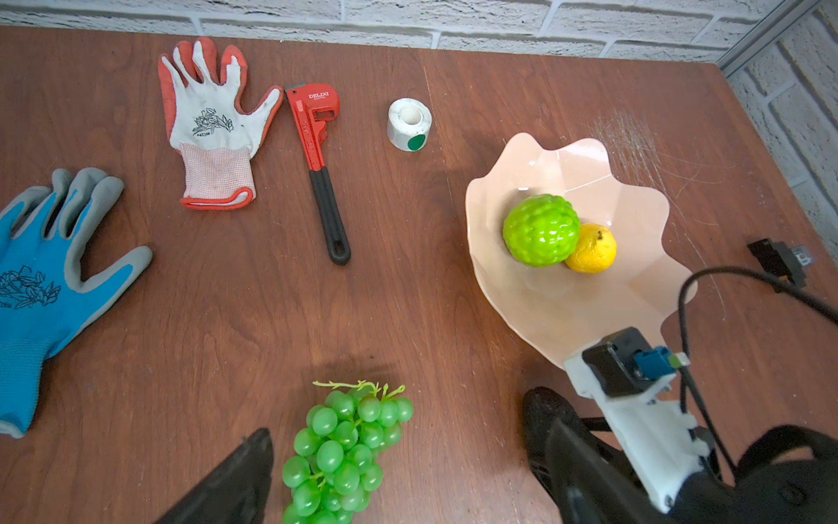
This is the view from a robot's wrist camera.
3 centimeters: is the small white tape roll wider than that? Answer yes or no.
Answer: yes
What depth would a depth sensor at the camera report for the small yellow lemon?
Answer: approximately 32.2 centimeters
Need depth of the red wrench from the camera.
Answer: approximately 35.1 centimeters
